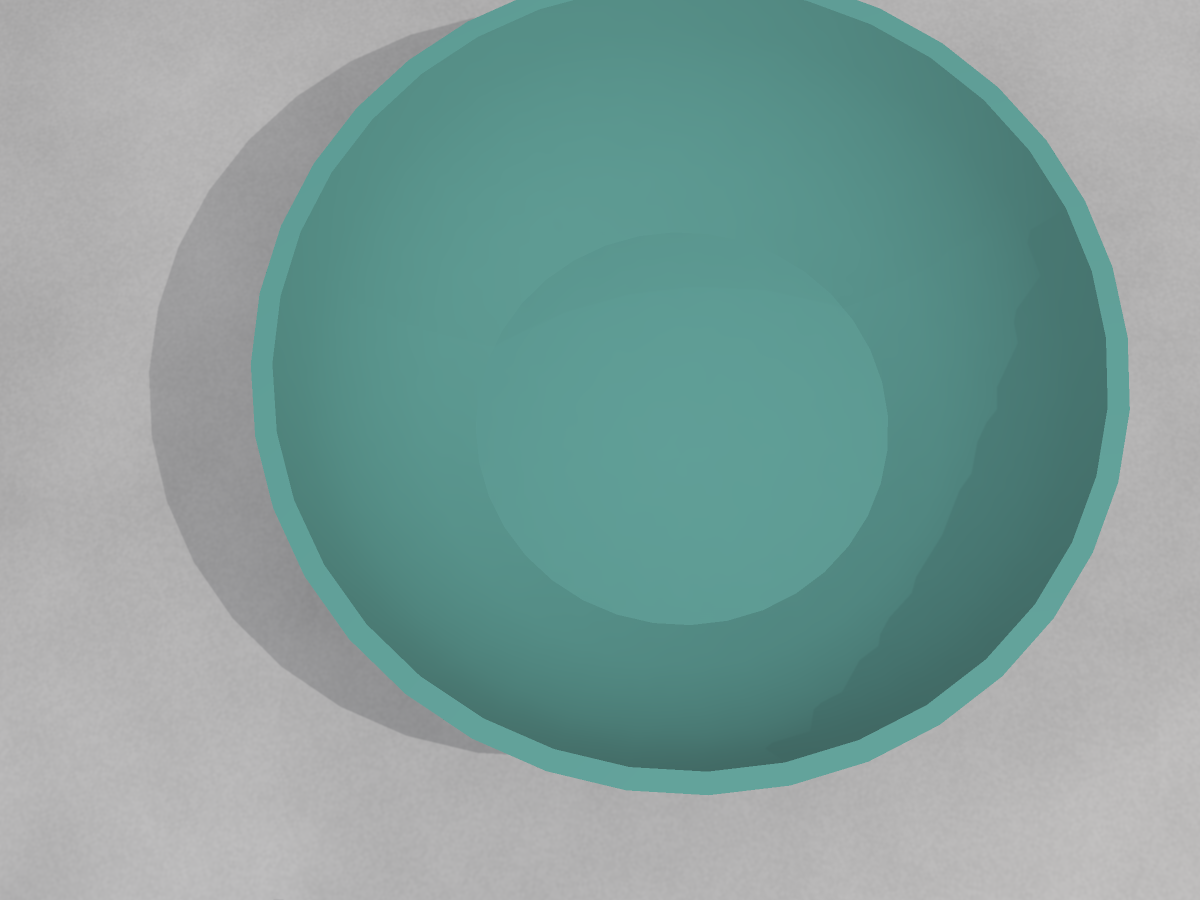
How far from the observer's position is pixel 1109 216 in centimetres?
28.8

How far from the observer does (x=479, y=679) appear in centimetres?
24.2

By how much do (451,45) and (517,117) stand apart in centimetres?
1.8

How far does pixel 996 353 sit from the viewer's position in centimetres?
26.3

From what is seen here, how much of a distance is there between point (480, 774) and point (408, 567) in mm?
34

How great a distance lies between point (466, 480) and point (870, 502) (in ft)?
0.204

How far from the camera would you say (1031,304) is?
25.8 centimetres

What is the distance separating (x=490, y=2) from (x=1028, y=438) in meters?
0.119

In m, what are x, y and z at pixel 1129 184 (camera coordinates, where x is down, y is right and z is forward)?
(-0.044, 0.087, 0.289)

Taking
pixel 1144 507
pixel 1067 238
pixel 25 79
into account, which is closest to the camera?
pixel 1067 238

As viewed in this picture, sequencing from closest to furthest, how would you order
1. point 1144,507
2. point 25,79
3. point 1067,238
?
point 1067,238 < point 1144,507 < point 25,79

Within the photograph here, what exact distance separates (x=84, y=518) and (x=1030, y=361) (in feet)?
0.481

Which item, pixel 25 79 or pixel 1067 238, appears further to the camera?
pixel 25 79

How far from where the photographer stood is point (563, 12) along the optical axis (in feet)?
0.856

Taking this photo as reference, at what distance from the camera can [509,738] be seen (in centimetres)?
22.8

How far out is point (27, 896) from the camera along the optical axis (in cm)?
25.9

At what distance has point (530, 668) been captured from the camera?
0.823 feet

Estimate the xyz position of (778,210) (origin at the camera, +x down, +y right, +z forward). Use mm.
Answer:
(-38, 28, 280)

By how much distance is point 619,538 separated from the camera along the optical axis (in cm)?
26.9

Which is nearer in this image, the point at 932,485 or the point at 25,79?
the point at 932,485

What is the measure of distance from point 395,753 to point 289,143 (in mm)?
103

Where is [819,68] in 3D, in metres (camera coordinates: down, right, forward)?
(-0.058, 0.033, 0.267)

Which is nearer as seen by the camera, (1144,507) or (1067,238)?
(1067,238)
